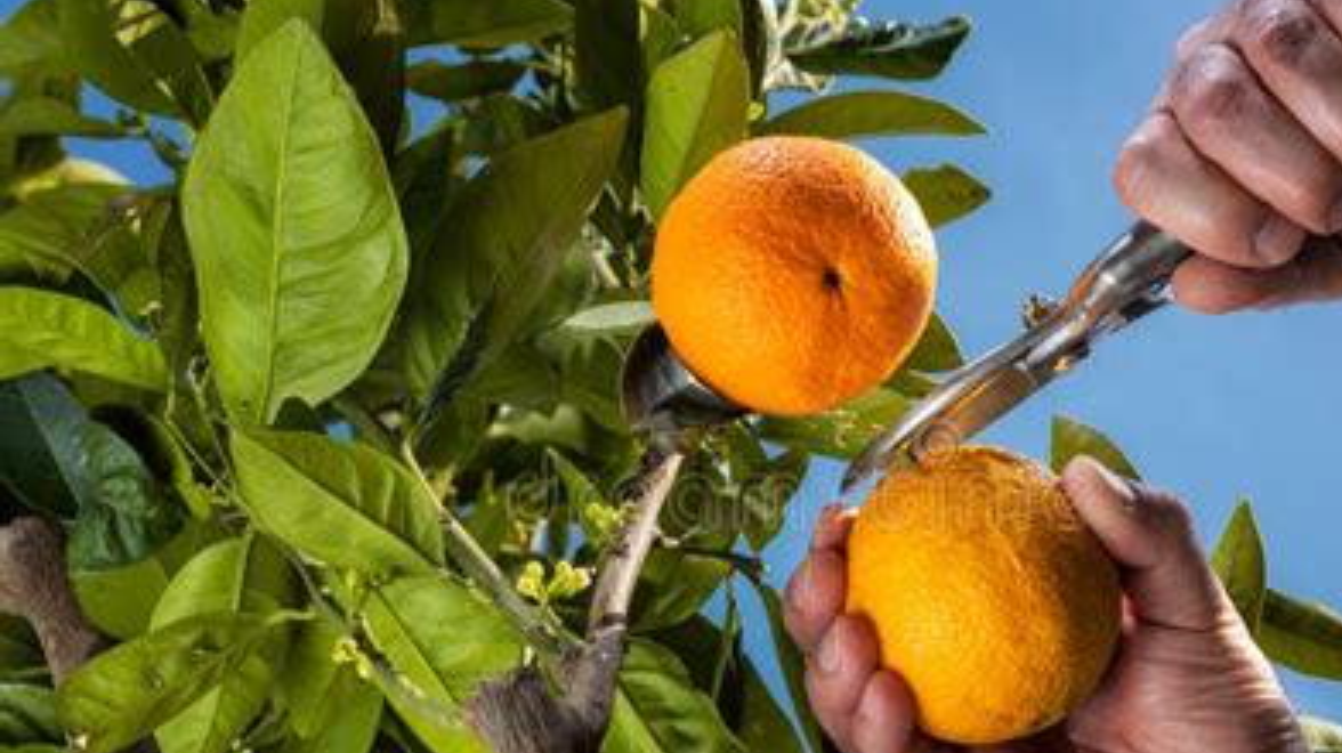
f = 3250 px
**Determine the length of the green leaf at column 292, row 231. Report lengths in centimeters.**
10 centimeters

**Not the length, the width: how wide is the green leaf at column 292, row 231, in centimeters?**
5 centimeters

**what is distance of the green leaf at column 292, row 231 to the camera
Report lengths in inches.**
32 inches

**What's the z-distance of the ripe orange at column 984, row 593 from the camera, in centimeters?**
81 centimeters

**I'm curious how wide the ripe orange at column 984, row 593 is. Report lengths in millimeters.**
73 millimeters

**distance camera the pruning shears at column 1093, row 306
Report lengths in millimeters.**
859 millimeters

